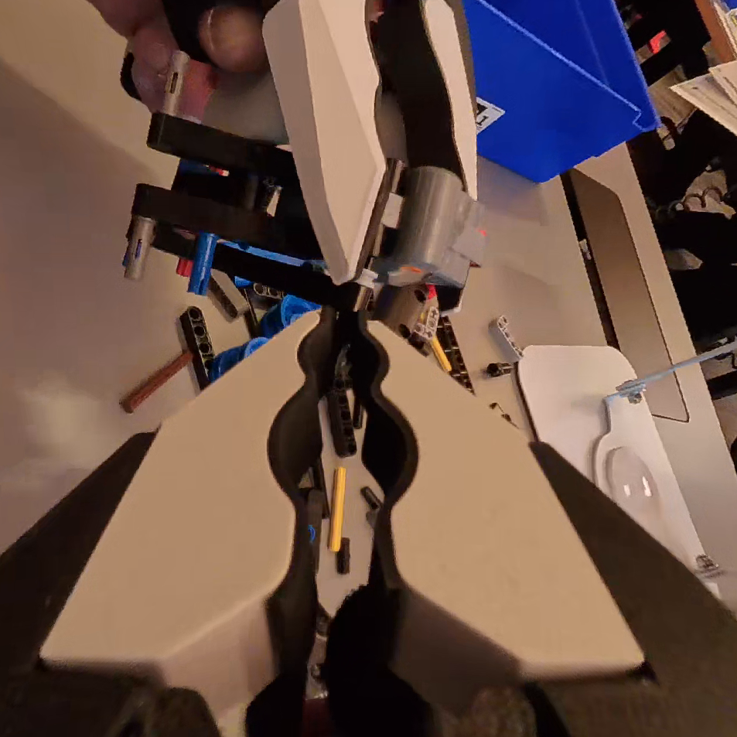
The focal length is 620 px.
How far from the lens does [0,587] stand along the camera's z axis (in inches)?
2.72

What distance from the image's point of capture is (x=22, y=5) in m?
0.278

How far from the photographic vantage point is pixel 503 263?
1.545ft

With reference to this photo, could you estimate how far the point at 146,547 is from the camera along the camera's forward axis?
0.244 ft

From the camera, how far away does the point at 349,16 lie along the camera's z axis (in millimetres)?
147

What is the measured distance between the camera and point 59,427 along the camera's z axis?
22.4 centimetres
